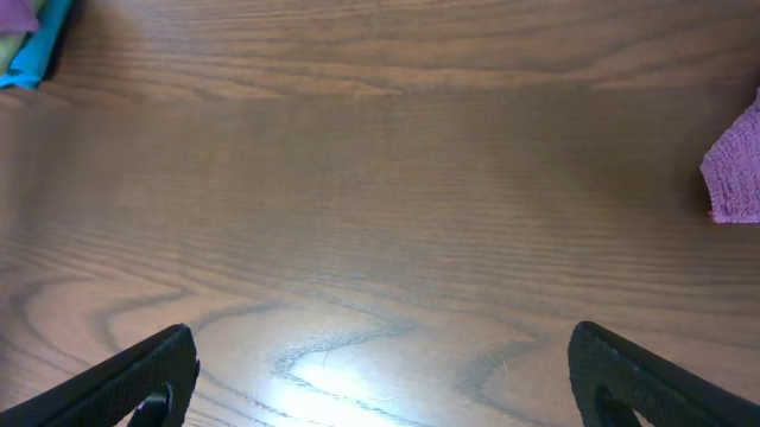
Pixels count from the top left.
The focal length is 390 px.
Q: how far left or right do the fingers have to go to be in line with the cloth at (729, 167)
A rough figure will do. Say it as you would aloud.
A: Right by twenty-one centimetres
Q: What's the along-axis gap between the gripper tips and the cloth at (729, 167)? A rough figure will do. Say it as you would aloud.
A: Fifteen centimetres
